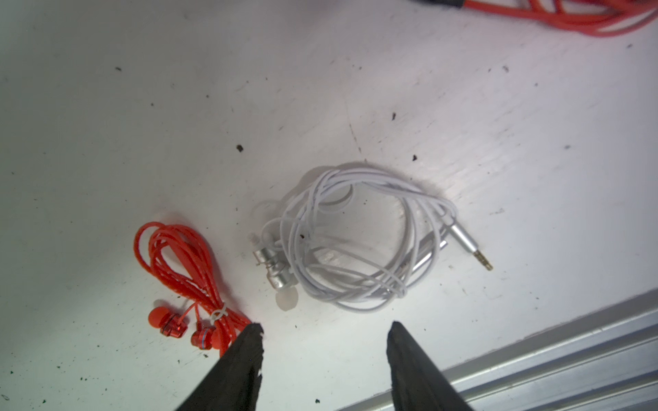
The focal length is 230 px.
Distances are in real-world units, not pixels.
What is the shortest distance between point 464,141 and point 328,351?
13.5 cm

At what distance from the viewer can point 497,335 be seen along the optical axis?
13.0 centimetres

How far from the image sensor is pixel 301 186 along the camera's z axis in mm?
117

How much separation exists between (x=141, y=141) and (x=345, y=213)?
11.1cm

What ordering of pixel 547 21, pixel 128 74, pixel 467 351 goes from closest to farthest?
pixel 547 21, pixel 128 74, pixel 467 351

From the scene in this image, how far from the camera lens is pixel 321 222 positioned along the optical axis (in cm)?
12.0

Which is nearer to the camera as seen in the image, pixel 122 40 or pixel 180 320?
pixel 122 40

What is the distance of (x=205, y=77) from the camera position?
106 millimetres

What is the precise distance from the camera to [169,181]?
0.124m

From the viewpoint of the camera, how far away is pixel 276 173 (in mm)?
116

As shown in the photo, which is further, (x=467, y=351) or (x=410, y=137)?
(x=467, y=351)

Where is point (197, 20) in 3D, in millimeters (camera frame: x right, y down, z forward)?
(-55, -74, 100)

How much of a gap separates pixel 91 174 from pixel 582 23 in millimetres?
232

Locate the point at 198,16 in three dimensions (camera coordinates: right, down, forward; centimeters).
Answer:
(-5.4, -7.6, 10.0)

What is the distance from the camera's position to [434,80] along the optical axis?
97mm

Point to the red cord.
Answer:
(587, 21)

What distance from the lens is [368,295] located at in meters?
0.129

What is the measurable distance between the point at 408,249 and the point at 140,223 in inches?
5.94
